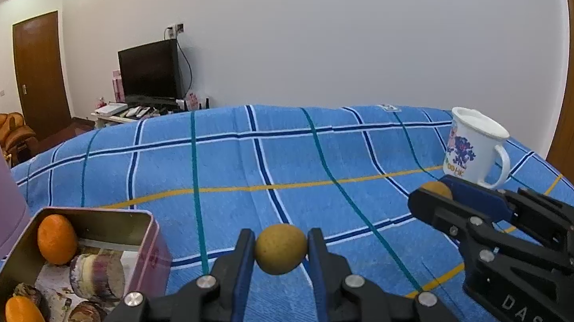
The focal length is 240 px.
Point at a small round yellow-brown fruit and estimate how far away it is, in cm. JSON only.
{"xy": [281, 249], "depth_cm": 10.7}
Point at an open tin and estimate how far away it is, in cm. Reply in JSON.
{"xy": [137, 221], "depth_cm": 17.1}
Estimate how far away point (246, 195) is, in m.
0.25
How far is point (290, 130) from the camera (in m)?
0.31
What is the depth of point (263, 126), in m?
0.31
